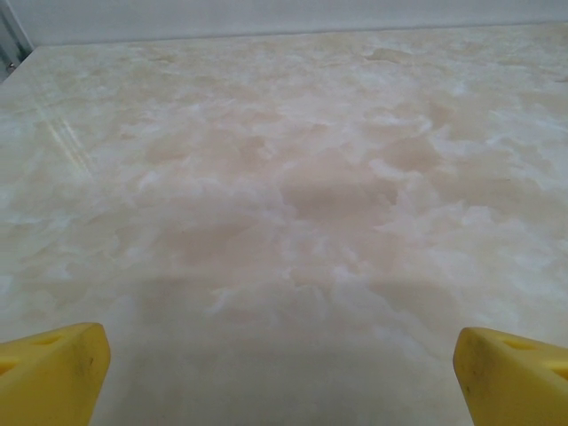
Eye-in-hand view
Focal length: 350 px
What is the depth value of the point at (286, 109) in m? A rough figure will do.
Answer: 0.28 m.
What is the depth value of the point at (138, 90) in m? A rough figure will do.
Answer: 0.31 m.
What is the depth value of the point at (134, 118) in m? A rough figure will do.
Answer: 0.28 m.
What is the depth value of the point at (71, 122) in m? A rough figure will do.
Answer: 0.28 m.
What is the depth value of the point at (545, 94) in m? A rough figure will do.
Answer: 0.28 m.
